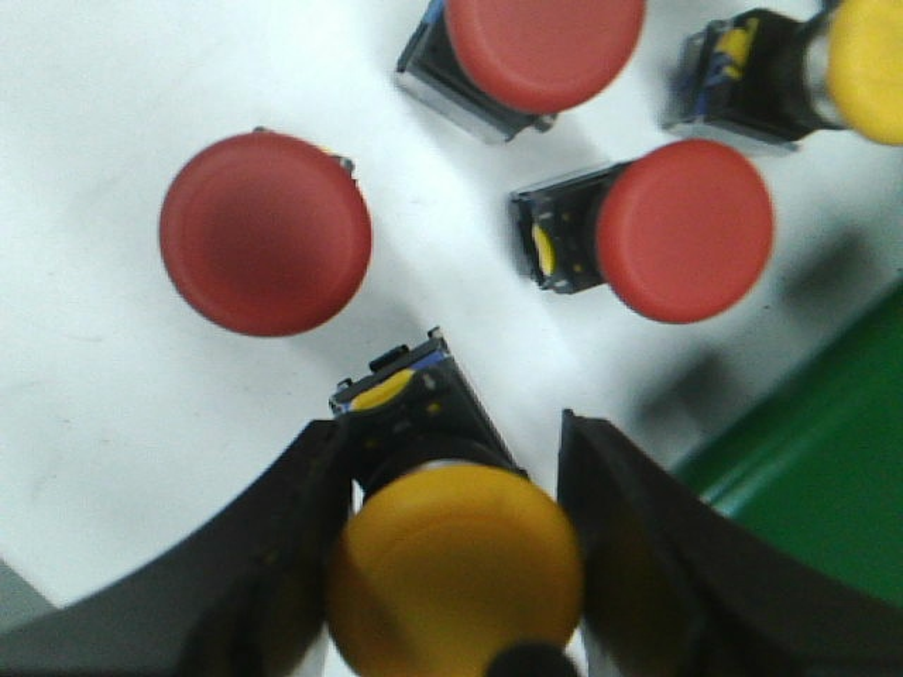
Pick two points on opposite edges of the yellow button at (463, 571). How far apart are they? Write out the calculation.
Actual size ≈ 3.6 cm
Edges: (329, 571), (582, 571)
Size in the image = 582 - 329 = 253 px
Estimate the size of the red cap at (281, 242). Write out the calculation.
Actual size ≈ 3.8 cm
Edges: (171, 187), (361, 282)
Size in the image = sqrt((361 - 171)^2 + (282 - 187)^2) = 212 px
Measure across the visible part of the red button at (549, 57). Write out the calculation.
Actual size ≈ 3.3 cm
Edges: (457, 57), (628, 57)
Size in the image = 628 - 457 = 171 px
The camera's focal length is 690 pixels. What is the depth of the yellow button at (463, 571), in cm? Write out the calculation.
Distance = focal length * actual size / size in the image = 690 * 3.6 / 253 = 9.8 cm
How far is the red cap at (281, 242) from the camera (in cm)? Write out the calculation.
Distance = focal length * actual size / size in the image = 690 * 3.8 / 212 = 12.4 cm
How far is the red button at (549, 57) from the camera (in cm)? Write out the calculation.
Distance = focal length * actual size / size in the image = 690 * 3.3 / 171 = 13.3 cm
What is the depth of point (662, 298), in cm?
14.5
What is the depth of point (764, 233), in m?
0.15
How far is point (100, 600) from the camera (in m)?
0.07
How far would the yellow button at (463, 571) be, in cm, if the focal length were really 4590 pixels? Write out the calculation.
Distance = focal length * actual size / size in the image = 4590 * 3.6 / 253 = 65.3 cm
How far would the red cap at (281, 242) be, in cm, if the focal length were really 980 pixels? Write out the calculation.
Distance = focal length * actual size / size in the image = 980 * 3.8 / 212 = 17.6 cm
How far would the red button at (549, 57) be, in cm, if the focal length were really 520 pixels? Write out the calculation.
Distance = focal length * actual size / size in the image = 520 * 3.3 / 171 = 10.0 cm
